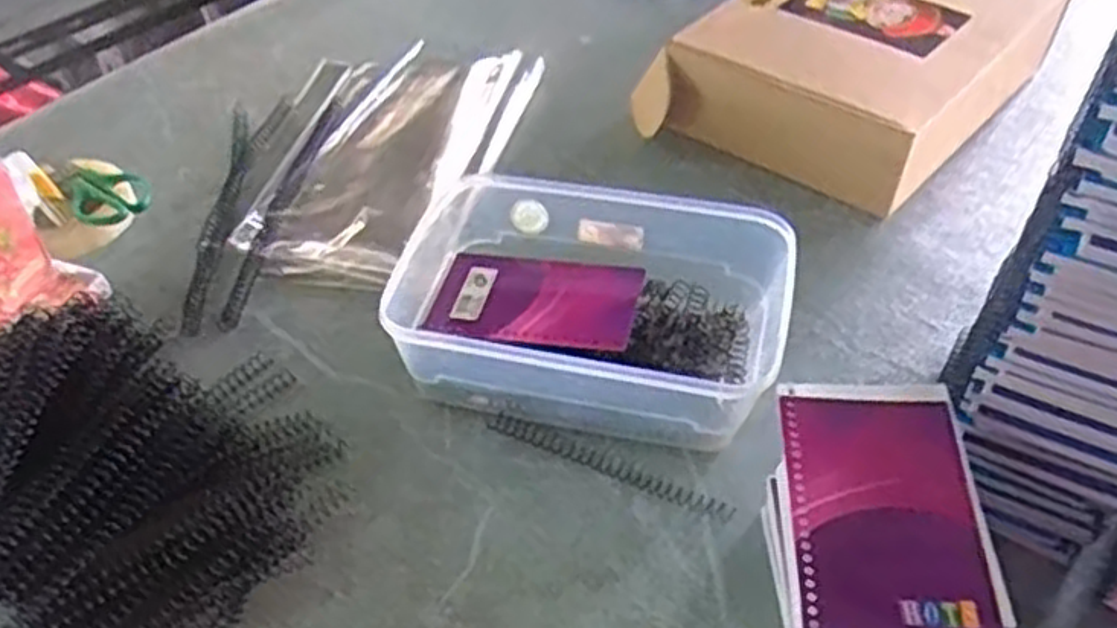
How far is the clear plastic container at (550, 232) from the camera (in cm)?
61.2
